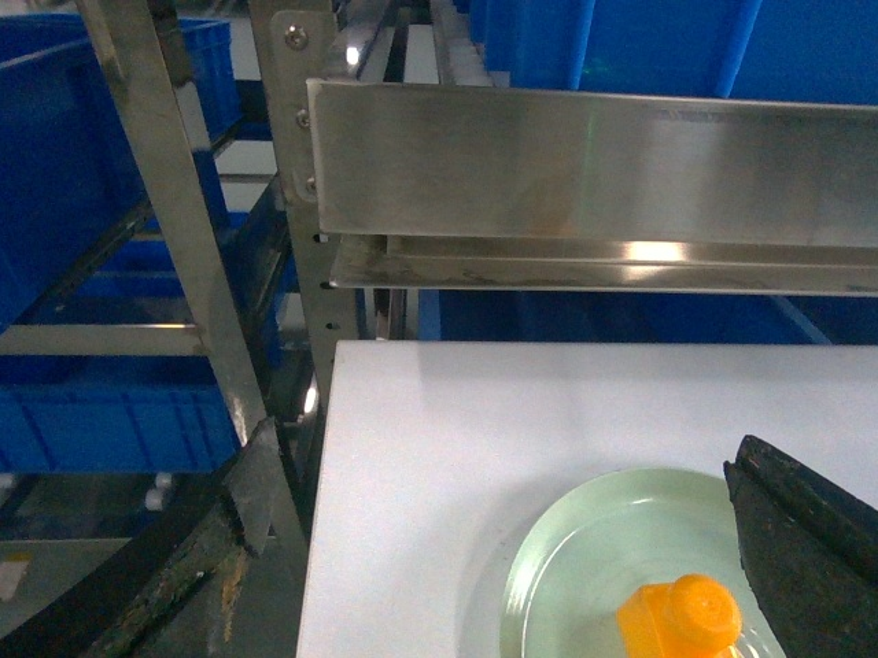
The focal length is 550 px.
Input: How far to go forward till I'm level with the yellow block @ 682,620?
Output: 0.044 m
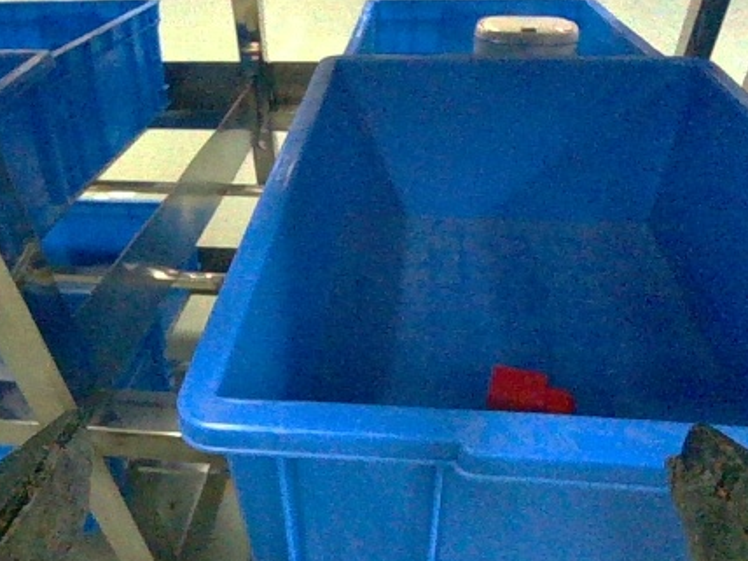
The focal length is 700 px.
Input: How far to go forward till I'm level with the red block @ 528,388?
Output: 0.293 m
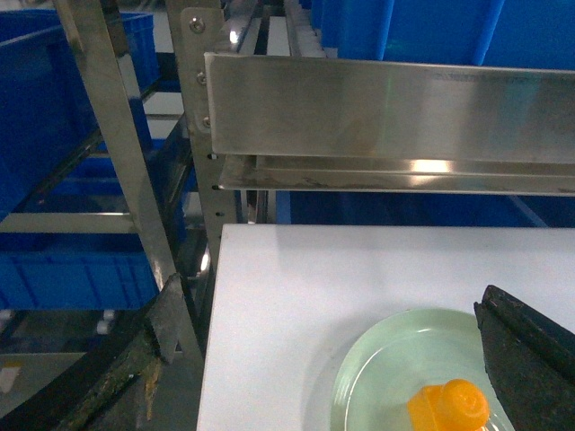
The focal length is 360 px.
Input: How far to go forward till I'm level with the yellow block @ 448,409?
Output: 0.044 m
